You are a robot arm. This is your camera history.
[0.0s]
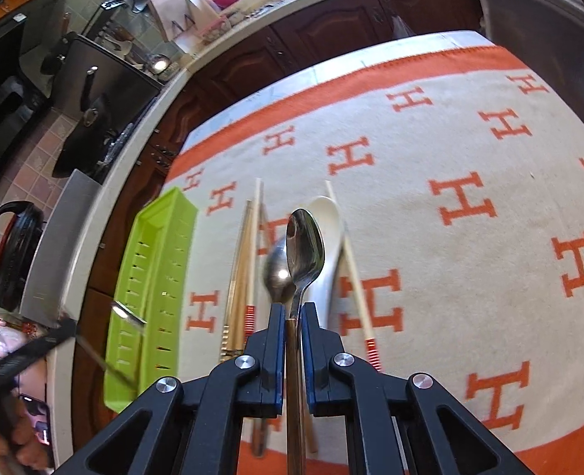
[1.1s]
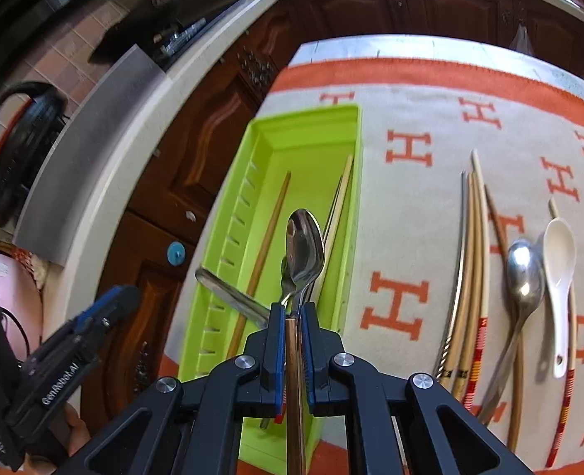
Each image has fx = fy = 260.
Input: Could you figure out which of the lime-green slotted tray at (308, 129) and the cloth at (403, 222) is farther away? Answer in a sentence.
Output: The lime-green slotted tray is deeper.
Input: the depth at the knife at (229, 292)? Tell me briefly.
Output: 192 mm from the camera.
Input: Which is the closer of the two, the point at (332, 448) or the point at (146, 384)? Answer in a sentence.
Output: The point at (332, 448) is closer to the camera.
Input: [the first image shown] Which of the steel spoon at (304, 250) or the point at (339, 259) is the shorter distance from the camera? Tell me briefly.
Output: the steel spoon at (304, 250)
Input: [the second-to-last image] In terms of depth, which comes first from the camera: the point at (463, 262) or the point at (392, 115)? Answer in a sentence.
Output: The point at (463, 262) is in front.
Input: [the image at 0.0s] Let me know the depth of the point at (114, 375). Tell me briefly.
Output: Estimated at 237 mm.
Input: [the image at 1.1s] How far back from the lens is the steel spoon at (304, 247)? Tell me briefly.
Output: 140 mm or so.
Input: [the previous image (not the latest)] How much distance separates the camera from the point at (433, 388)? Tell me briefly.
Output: Looks like 59 mm.
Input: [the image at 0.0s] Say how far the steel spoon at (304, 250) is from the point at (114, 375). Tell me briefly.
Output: roughly 313 mm
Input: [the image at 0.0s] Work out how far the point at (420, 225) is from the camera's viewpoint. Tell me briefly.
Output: About 176 mm.
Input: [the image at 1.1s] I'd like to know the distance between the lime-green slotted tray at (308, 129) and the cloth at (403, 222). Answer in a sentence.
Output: The distance is about 132 mm.
